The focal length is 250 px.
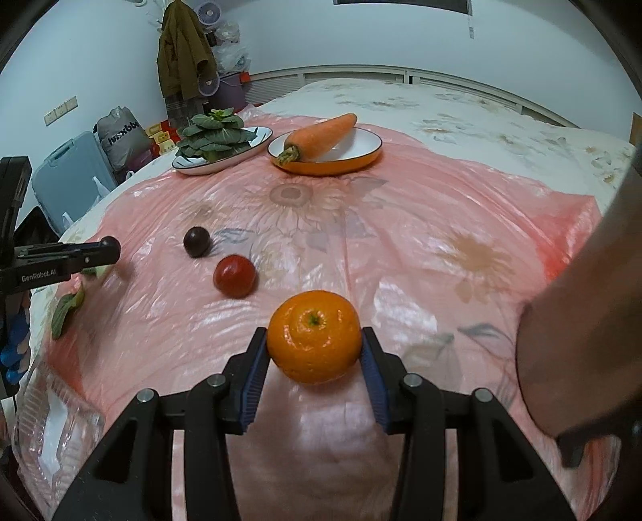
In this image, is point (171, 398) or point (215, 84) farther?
point (215, 84)

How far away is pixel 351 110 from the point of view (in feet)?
1.696

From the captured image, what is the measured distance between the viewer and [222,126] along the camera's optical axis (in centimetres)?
32.0

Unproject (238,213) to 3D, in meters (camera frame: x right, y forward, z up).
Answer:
(-0.080, 0.250, 0.060)

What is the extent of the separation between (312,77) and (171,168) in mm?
1675

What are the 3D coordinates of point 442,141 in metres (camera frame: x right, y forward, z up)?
(0.226, 0.351, 0.225)

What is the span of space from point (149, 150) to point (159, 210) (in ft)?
4.681

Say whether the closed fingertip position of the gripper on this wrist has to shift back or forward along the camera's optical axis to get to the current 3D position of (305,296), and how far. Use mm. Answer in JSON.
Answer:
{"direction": "back", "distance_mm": 19}

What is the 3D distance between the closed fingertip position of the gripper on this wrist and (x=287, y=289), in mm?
58

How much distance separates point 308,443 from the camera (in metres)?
0.107

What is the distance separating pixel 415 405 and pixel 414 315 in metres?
0.098

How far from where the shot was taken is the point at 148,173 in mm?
423

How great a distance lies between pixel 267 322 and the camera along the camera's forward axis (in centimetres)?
16.2

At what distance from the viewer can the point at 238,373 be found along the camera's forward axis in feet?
0.269

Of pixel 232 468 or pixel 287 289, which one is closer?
pixel 232 468

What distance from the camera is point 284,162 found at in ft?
0.924

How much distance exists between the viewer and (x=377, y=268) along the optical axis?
0.183m

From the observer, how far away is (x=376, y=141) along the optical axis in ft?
1.065

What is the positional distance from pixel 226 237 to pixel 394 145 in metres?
0.285

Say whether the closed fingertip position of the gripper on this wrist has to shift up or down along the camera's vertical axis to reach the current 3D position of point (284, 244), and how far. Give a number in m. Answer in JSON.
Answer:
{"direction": "up", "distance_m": 0.058}

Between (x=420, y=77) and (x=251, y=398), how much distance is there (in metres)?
1.869

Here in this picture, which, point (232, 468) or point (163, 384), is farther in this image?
point (163, 384)

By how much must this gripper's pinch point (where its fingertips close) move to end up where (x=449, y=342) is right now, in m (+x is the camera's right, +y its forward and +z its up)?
(0.086, 0.009, -0.011)

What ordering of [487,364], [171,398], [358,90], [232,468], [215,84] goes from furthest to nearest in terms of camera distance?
[215,84] → [358,90] → [487,364] → [232,468] → [171,398]

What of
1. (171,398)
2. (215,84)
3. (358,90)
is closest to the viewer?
(171,398)

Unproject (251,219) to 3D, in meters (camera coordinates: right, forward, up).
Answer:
(-0.063, 0.242, 0.051)

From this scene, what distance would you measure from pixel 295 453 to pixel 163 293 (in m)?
0.168
